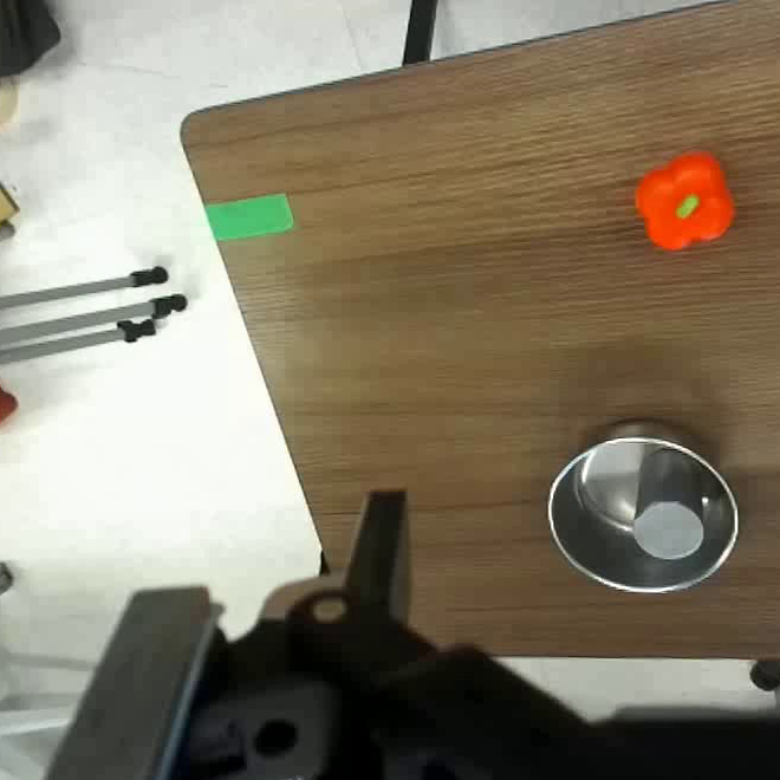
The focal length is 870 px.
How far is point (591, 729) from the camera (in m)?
0.086
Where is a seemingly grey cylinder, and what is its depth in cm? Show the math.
Position in the image: (642, 509)
Edge pixels: (582, 570), (707, 458)
Size in pixels = sqrt((707 - 582)^2 + (570 - 458)^2) = 168 px
Actual size ≈ 11.2 cm
Distance from the camera = focal length * actual size / size in pixels = 870 * 11.2 / 168 = 58.0 cm
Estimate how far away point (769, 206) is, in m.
0.494
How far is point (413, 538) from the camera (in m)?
0.674
